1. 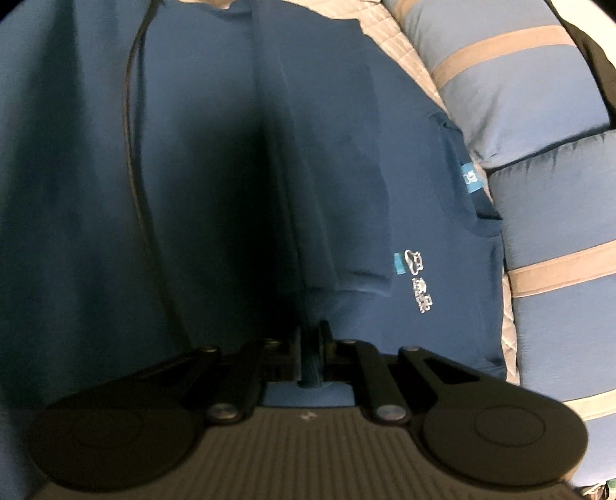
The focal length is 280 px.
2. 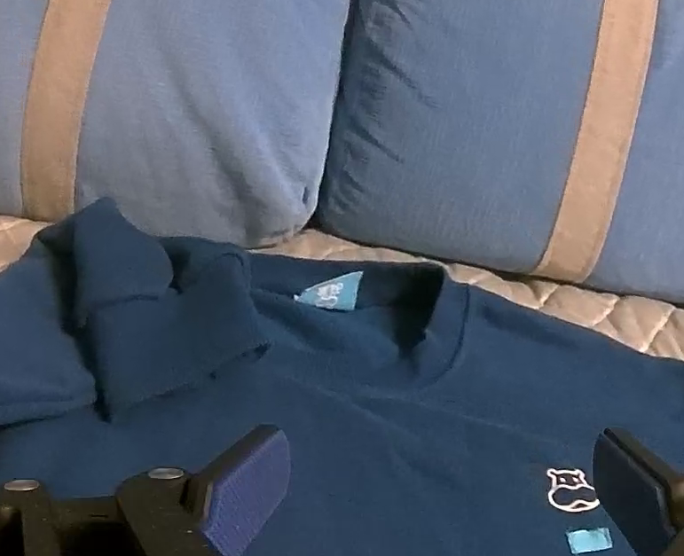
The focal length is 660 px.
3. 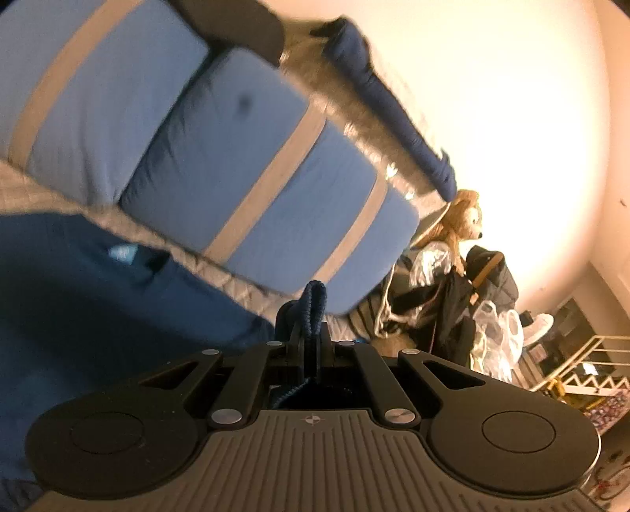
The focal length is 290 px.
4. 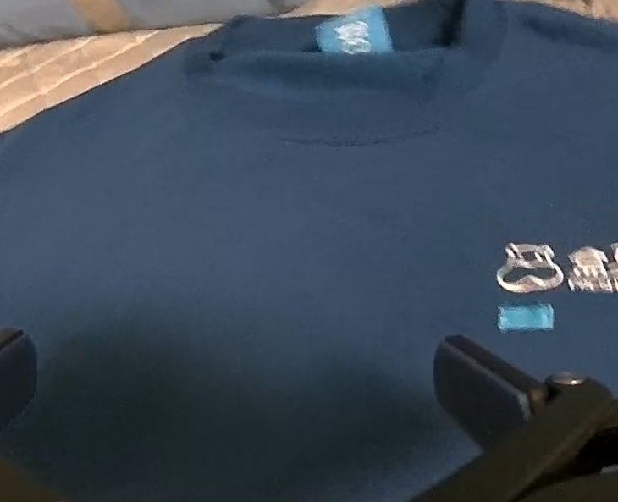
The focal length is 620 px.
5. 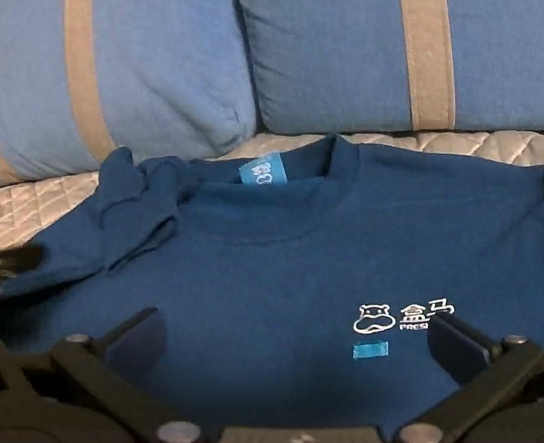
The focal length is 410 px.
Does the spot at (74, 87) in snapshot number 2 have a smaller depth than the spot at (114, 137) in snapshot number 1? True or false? False.
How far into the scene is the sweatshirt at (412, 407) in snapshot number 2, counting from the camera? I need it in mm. 325 millimetres.
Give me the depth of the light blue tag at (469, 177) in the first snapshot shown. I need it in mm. 320 millimetres.
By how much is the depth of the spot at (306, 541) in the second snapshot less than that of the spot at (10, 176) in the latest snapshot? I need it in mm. 264 millimetres.
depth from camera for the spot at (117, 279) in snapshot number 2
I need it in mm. 309 millimetres.
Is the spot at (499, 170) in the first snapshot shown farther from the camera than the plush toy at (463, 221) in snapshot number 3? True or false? False.
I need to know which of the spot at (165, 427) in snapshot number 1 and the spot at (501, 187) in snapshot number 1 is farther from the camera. The spot at (501, 187) in snapshot number 1.
